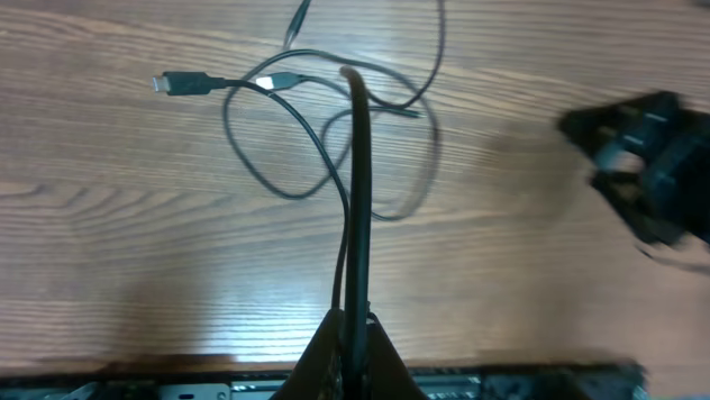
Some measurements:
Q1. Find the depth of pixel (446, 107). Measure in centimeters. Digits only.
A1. 41.2

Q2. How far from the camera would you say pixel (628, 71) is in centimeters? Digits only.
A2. 44.2

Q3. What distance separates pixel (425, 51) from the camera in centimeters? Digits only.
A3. 39.8

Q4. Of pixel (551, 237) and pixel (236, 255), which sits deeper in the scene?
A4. pixel (551, 237)

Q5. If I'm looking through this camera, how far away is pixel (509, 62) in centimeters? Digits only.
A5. 41.5

